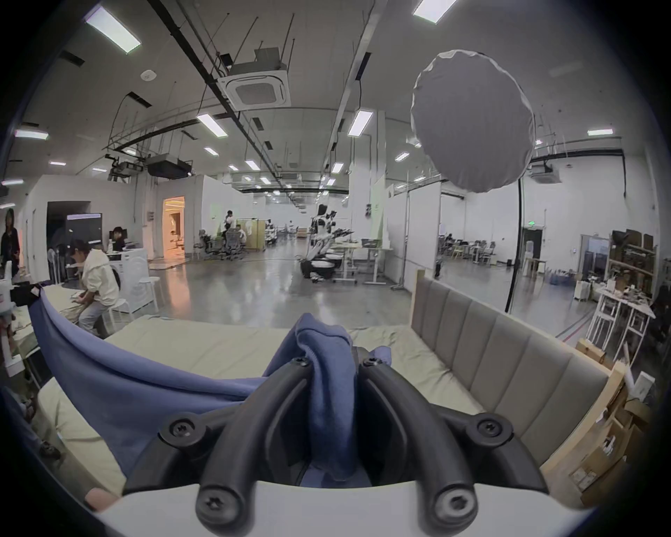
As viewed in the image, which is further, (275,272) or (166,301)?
(275,272)

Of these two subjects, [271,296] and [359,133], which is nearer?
[271,296]

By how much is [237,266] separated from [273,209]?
3.491 metres

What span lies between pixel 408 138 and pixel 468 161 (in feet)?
25.858

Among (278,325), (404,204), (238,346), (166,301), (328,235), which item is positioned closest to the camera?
(238,346)

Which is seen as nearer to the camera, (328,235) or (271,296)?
(271,296)

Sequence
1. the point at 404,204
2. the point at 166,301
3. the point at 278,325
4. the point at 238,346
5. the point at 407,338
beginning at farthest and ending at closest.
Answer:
the point at 404,204
the point at 166,301
the point at 278,325
the point at 407,338
the point at 238,346

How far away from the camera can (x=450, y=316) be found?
0.812 metres

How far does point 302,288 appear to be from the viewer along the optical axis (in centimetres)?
365.0

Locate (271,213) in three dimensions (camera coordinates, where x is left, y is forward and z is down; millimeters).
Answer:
(2656, 7758, -2283)

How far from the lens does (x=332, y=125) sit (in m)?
6.381

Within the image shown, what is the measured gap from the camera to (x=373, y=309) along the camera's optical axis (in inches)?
106.65

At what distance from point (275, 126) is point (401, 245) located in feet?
22.671

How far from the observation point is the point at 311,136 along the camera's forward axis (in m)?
7.201

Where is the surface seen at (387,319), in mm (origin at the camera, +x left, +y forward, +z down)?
(-665, 2417, 633)

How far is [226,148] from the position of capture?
22.213 ft

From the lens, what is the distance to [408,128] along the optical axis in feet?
19.971

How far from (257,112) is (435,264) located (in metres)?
7.258

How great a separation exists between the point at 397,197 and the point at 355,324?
2.711 m

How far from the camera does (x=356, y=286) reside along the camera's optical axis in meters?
3.815

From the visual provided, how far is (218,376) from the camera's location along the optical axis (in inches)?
26.60

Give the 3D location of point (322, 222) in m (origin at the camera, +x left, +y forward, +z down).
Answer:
(0.268, 4.059, -0.959)

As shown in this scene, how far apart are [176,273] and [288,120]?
6471 millimetres
